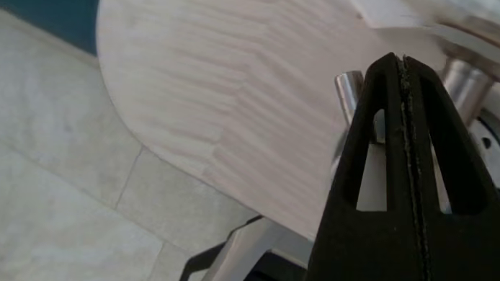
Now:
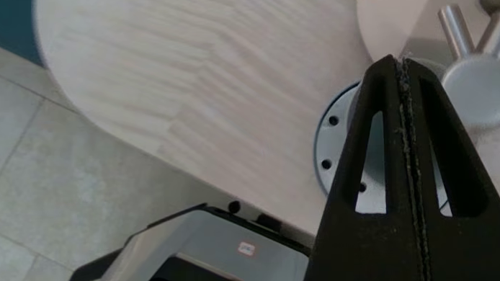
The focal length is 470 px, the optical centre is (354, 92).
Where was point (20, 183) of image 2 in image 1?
[148, 177]
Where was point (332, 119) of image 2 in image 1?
hidden
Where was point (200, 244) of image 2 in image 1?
[292, 241]
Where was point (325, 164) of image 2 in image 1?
hidden
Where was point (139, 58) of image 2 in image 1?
[183, 82]
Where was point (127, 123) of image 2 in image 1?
[175, 147]
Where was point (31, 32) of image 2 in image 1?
hidden
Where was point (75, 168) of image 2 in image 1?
hidden
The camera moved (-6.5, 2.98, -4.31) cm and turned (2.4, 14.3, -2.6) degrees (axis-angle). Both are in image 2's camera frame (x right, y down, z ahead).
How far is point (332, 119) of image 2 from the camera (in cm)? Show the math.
Same point in image 1: hidden, so can't triangulate
Estimated depth ≈ 37.5 cm
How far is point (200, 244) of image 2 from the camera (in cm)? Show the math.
Same point in image 1: (292, 241)
Lens distortion: small
Corrected for the turn = (292, 241) rotated by (-2.4, -14.3, 2.6) degrees = (156, 268)
Shift in x = 156 − 200 = -44 px
Pixels from centre = 156 − 354 = -198 px
Depth = (focal length × move right − pixels from centre × move ahead) ÷ shift = (470 × (-6.5) − (-198) × (-4.31)) ÷ (-44) = (-3055 − 853.38) ÷ (-44) = -3908.38 ÷ (-44) = 88.8 cm
